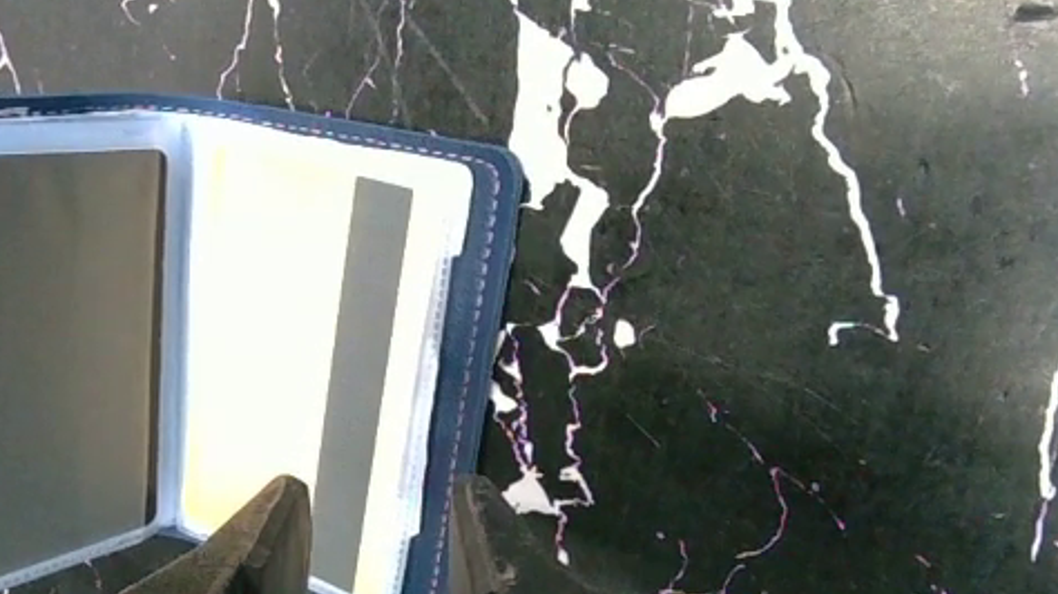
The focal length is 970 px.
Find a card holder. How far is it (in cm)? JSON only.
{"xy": [181, 284], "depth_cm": 20.3}
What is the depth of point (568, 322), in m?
0.175
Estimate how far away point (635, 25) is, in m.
0.157
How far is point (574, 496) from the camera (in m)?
0.183
